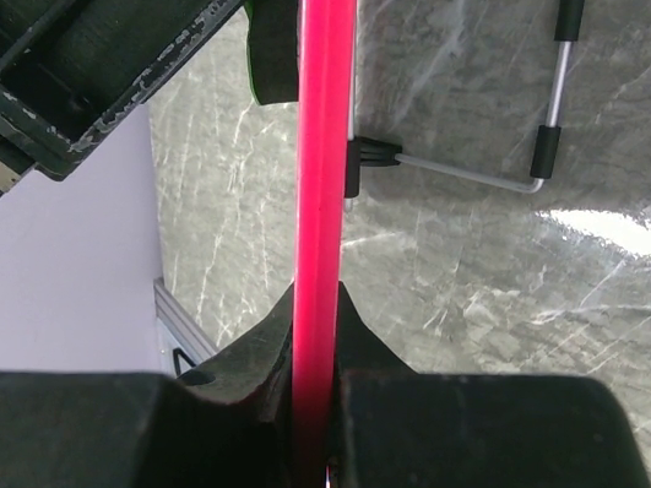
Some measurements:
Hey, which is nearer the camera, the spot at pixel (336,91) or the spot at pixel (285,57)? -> The spot at pixel (336,91).
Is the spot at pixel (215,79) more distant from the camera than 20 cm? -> Yes.
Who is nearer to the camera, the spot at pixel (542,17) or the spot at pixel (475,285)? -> The spot at pixel (542,17).
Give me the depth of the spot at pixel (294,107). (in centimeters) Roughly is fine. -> 39 cm.
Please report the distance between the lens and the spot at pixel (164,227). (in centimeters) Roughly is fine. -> 71 cm.
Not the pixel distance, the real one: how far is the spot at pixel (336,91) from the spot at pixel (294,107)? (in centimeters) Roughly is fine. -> 34 cm.
